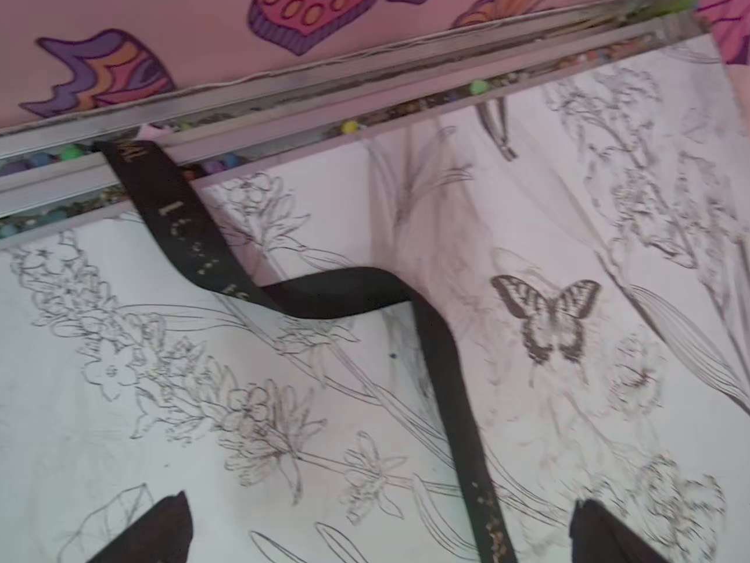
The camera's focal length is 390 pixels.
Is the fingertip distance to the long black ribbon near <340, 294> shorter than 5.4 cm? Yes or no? no
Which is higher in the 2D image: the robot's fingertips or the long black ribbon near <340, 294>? the long black ribbon near <340, 294>
